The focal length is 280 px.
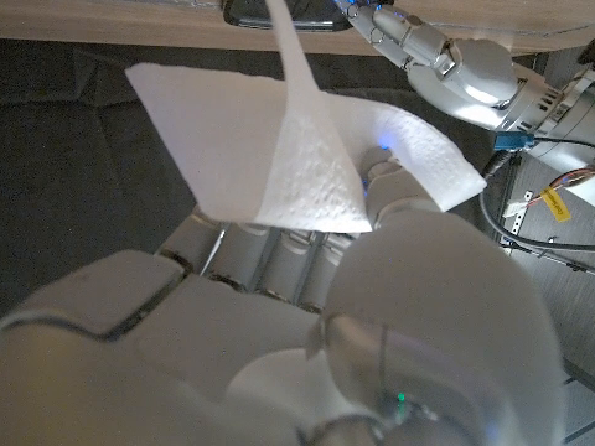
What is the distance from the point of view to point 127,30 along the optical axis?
1.335 ft

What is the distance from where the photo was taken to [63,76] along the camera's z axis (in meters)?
0.523

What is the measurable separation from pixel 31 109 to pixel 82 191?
6.28 inches

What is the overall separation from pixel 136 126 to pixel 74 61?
14.0 centimetres

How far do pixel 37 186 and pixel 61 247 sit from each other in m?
0.131

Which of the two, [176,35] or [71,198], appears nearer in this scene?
[176,35]

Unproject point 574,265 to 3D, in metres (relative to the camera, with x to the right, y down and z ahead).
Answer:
(2.041, 0.296, 2.082)

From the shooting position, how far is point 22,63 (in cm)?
50.0

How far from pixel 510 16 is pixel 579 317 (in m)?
2.685

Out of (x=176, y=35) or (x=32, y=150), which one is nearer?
(x=176, y=35)

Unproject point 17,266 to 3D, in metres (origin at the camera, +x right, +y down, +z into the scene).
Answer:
(-0.626, 0.092, 0.596)

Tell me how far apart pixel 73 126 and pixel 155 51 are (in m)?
0.218

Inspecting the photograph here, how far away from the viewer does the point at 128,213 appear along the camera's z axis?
63.3 cm

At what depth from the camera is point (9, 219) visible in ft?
1.849

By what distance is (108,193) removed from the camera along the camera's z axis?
60.8cm

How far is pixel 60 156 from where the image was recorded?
560 mm

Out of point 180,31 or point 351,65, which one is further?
point 351,65

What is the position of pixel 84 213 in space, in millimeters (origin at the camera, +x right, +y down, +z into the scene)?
(-477, -18, 605)

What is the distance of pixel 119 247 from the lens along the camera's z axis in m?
0.650

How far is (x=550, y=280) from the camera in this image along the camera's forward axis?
7.312 feet

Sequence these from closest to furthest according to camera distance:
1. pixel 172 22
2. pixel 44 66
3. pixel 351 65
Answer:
1. pixel 172 22
2. pixel 44 66
3. pixel 351 65

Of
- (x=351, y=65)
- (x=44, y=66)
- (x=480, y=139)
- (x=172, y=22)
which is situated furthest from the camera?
(x=480, y=139)

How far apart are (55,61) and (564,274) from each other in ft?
10.005
